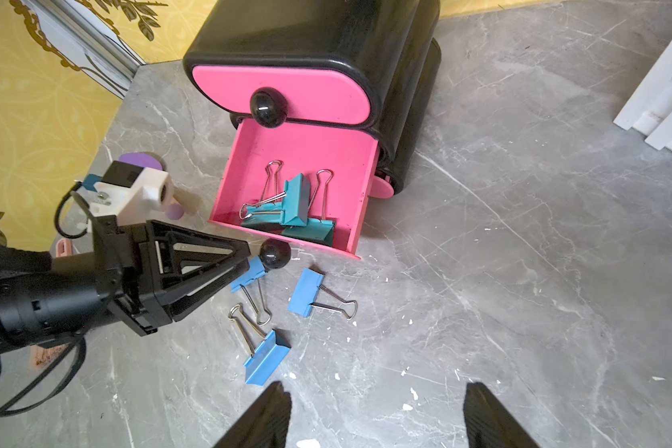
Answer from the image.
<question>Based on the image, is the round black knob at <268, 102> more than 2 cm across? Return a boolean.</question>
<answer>true</answer>
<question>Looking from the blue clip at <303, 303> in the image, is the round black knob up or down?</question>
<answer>up</answer>
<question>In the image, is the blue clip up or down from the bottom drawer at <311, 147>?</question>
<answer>down</answer>
